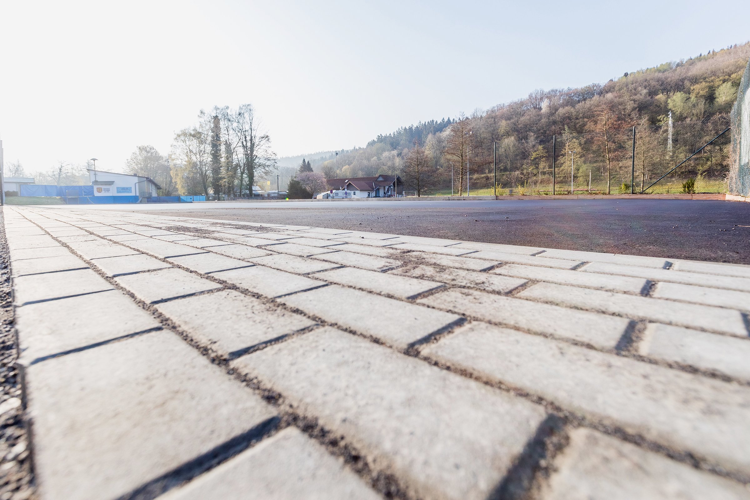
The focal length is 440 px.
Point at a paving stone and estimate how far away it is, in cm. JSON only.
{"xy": [533, 316], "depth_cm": 39.0}
